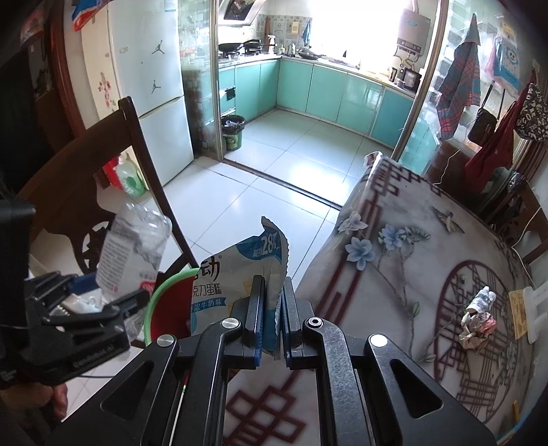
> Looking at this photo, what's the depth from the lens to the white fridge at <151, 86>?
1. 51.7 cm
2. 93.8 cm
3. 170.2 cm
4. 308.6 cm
2.
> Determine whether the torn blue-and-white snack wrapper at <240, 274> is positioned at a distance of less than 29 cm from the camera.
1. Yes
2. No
1.
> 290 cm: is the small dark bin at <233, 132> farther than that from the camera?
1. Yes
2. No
2.
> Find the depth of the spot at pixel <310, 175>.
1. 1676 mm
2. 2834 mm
1.
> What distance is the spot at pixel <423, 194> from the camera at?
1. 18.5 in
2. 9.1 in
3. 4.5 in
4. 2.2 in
1.
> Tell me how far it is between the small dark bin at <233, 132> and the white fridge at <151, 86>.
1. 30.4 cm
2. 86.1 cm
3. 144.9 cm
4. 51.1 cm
2.
